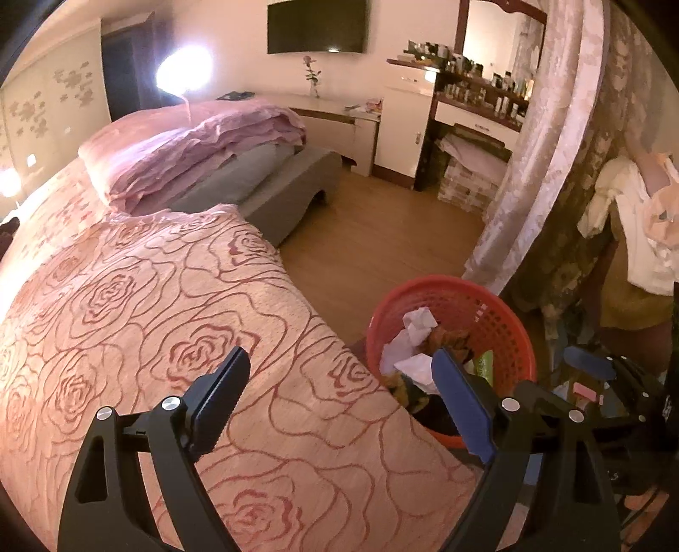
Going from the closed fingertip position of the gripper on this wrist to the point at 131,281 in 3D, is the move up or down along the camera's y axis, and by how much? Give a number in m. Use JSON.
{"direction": "up", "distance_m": 0.036}

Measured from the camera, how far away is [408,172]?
4.791 ft

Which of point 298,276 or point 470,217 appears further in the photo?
point 470,217

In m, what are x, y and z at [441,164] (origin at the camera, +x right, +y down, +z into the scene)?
(0.649, -0.749, 1.444)

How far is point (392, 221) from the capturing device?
1.299 m

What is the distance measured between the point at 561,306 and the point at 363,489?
36.85 inches

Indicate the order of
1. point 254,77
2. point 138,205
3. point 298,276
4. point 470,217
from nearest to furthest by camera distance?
1. point 138,205
2. point 298,276
3. point 470,217
4. point 254,77

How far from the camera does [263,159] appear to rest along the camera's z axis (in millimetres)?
907

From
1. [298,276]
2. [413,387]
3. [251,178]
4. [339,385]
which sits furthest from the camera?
[298,276]

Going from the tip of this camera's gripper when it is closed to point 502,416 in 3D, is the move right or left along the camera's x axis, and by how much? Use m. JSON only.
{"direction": "right", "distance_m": 0.051}

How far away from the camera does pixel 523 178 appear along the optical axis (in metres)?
0.564

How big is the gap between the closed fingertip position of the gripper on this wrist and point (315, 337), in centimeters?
7.3

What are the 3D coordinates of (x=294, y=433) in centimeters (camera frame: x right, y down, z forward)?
(-2.9, 10.0, 15.2)

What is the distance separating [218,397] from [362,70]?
209.6 cm

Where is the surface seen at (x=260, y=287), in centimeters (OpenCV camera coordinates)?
(-7.0, 0.4, 22.9)

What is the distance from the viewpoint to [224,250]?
0.842 ft

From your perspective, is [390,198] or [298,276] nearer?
[298,276]

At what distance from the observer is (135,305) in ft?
0.662

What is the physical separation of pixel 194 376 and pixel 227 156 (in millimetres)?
840

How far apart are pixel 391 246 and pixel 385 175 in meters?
0.650

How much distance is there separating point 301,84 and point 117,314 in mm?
2295

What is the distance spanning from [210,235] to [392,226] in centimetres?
110.4

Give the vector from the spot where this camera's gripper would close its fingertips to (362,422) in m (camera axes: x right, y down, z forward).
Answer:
(0.016, 0.061, 0.030)

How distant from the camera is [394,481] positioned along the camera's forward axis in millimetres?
133

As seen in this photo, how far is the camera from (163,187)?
62.1 centimetres

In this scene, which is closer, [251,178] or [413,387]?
[413,387]

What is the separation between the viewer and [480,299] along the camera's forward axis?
0.307 m
